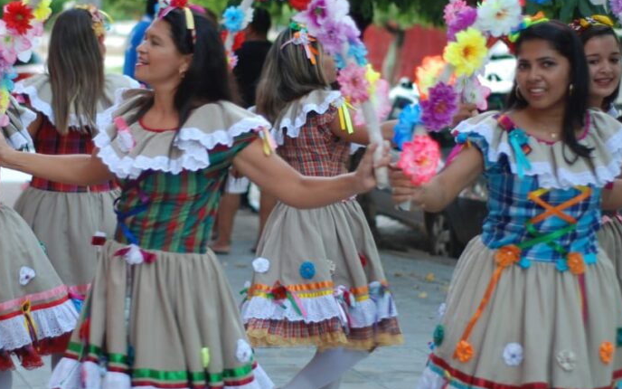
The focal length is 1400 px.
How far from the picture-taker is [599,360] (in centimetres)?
463

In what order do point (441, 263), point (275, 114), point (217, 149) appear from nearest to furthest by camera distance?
point (217, 149) → point (275, 114) → point (441, 263)

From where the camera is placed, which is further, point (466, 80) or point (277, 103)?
point (277, 103)

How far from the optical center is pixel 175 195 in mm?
4429

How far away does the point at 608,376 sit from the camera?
15.3 feet

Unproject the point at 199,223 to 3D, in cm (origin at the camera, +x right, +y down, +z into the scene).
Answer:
(-36, 9, 447)

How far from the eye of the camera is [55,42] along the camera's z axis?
624 centimetres

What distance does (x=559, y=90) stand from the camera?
15.4 ft

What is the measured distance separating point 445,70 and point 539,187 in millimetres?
574

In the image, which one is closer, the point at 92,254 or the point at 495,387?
the point at 495,387

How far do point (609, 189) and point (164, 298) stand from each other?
1.67 m

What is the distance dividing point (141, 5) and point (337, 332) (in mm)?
30865

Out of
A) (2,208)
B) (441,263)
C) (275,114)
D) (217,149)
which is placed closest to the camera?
(217,149)

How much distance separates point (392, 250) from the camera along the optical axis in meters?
13.5

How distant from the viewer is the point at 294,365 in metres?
7.81

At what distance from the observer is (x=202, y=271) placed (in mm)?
4416

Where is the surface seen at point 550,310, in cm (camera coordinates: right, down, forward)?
(78, 38, 460)

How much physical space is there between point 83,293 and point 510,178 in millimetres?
2354

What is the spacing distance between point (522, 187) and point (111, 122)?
4.50 ft

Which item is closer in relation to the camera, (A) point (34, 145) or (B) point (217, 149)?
(B) point (217, 149)

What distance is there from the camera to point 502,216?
473cm

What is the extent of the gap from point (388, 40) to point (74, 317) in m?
35.8

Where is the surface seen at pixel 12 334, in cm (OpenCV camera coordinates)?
(-112, 52, 520)
